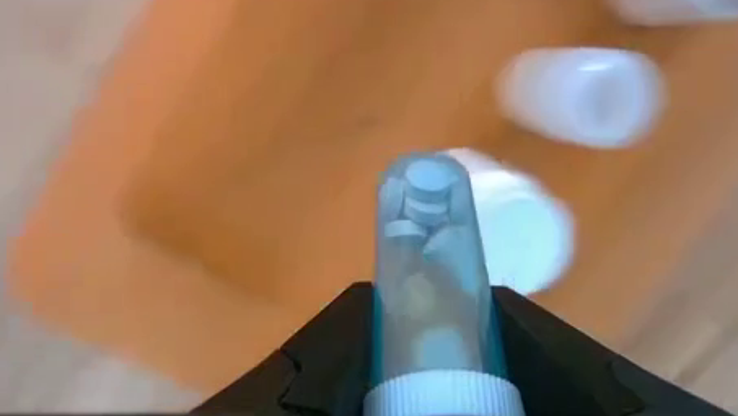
how far away is the surface at x=155, y=88 from the camera in this shot
[1] 8.6 in
[2] 5.8 in
1

Which has more distance from the camera: the surface at x=153, y=173 or the surface at x=592, y=359?
[1] the surface at x=592, y=359
[2] the surface at x=153, y=173
2

I'd like the distance from the camera to the surface at x=173, y=284.
[1] 3.6 in
[2] 9.5 in
[3] 5.8 in
[4] 2.2 in
2

Do you think the surface at x=396, y=204 or the surface at x=220, y=17 is closer to the camera?
[1] the surface at x=220, y=17
[2] the surface at x=396, y=204
2

i need the depth for the surface at x=665, y=70
[1] 5.4 in
[2] 3.0 in
[3] 9.6 in
[4] 1.7 in
3

